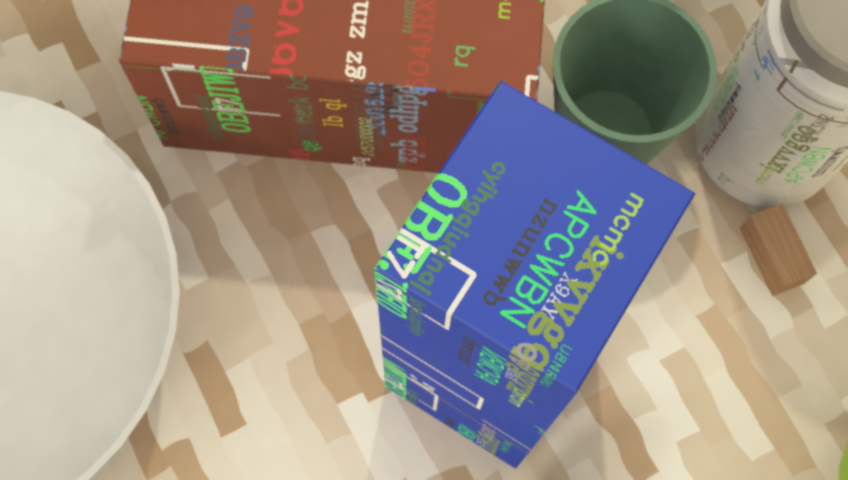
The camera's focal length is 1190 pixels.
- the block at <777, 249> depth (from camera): 53.5 cm
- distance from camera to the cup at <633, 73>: 55.6 cm
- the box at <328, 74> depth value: 47.5 cm
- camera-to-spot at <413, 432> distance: 52.8 cm
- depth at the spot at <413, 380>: 47.5 cm
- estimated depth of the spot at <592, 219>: 35.2 cm
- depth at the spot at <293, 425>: 52.8 cm
